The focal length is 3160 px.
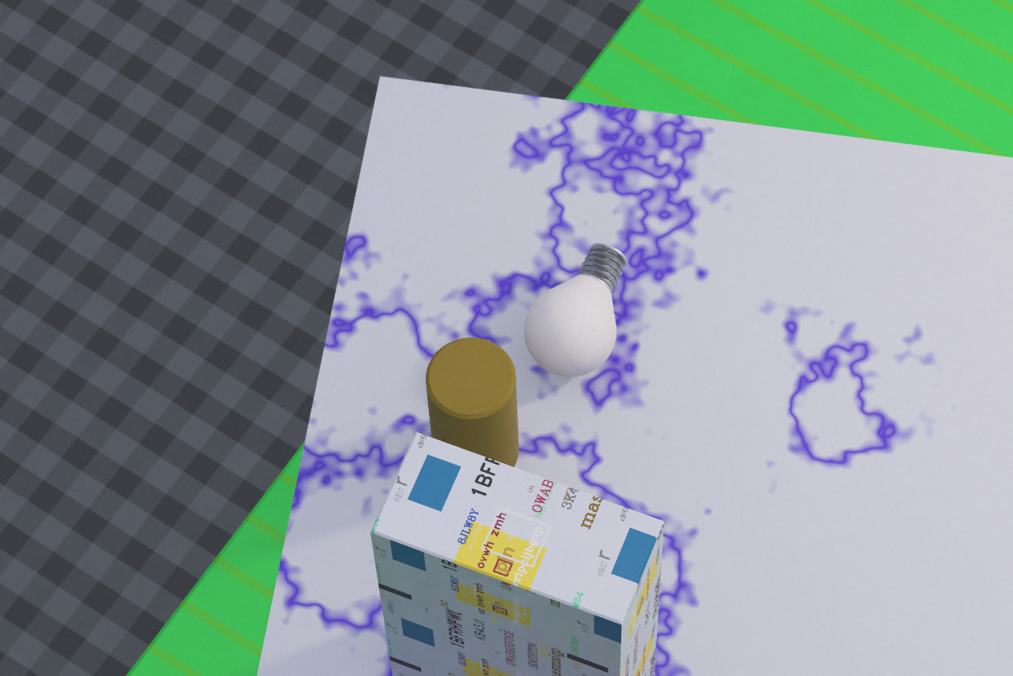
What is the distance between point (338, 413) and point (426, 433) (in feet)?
0.124

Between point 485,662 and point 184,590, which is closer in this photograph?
point 485,662

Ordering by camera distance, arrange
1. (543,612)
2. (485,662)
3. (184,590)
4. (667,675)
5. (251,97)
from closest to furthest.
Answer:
(543,612)
(485,662)
(667,675)
(184,590)
(251,97)

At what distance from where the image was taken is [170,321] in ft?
7.452

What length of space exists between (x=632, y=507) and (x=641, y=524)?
18.3 centimetres

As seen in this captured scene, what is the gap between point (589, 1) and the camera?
7.815 ft

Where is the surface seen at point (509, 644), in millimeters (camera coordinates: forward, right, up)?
(1142, 1, -111)

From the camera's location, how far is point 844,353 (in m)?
1.305

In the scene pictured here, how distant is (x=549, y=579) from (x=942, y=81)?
0.378 meters

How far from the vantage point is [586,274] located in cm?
129.4

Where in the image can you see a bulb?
[577,317]

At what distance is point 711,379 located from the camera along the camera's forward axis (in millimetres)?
1301

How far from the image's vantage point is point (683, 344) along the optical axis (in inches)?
51.50

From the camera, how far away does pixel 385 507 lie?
1099 millimetres

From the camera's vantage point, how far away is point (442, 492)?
1101 mm

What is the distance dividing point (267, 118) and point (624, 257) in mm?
1075

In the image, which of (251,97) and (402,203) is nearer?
(402,203)

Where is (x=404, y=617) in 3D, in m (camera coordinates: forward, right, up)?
(1.161, -0.037, -0.103)
